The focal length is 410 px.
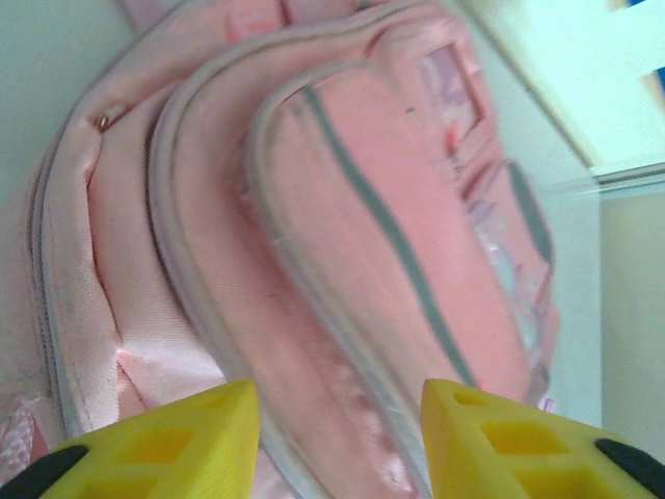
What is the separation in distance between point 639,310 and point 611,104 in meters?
0.37

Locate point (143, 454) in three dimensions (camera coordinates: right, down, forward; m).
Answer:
(-0.032, 0.035, 0.069)

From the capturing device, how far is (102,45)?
206 millimetres

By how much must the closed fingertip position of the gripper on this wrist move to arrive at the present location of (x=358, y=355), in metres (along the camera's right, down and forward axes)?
(0.008, 0.006, 0.060)

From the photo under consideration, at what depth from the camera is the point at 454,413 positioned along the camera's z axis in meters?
0.07

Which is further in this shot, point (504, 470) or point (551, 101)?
point (551, 101)

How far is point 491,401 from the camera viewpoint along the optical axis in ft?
0.25

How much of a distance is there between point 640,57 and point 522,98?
0.15 meters

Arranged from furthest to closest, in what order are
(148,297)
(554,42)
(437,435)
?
(554,42) > (148,297) > (437,435)

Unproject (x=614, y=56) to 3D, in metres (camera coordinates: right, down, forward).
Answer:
(0.377, -0.255, 0.542)

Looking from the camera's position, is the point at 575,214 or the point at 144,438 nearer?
the point at 144,438

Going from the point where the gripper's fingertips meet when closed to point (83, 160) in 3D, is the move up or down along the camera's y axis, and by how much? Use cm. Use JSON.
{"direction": "up", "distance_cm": 6.4}

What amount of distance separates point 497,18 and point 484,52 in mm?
50

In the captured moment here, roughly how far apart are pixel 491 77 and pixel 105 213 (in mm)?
510

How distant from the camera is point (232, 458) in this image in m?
0.07

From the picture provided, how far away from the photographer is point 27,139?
0.18 meters

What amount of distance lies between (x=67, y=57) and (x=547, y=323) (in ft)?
1.24

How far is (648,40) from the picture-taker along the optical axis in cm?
51.1

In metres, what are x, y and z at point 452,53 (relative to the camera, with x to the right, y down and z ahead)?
(0.103, -0.167, 0.351)

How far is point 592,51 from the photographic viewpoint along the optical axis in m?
0.54

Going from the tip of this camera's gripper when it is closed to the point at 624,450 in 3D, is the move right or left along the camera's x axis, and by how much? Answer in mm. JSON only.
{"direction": "right", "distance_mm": 42}

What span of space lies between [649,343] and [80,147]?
86.5 cm

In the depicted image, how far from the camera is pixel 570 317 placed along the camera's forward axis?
609mm

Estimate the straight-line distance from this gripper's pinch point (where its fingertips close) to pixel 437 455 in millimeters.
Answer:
24

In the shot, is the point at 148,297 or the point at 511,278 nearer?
the point at 148,297

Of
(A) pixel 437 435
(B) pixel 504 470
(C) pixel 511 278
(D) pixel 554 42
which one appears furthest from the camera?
(D) pixel 554 42

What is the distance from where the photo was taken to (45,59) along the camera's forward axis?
0.19 m
